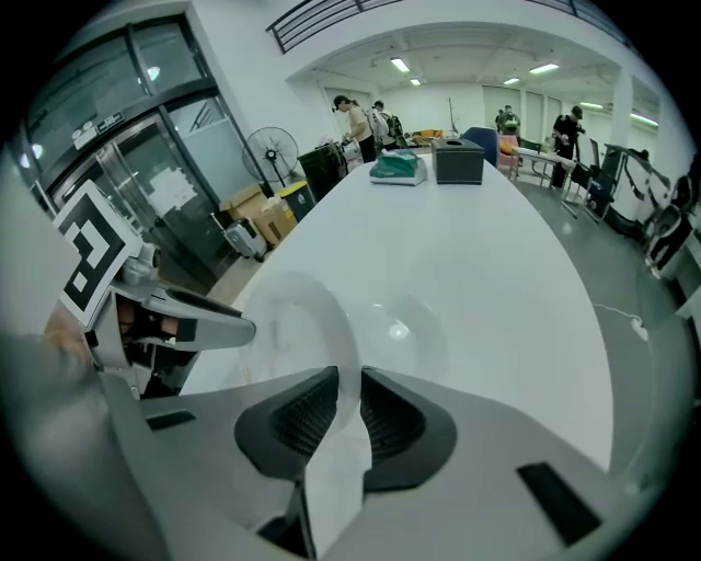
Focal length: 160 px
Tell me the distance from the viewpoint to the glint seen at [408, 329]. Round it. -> 0.17 meters from the camera.
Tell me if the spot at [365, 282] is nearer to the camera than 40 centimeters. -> Yes.
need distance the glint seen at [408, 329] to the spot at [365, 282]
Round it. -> Best guess: 0.09 meters.
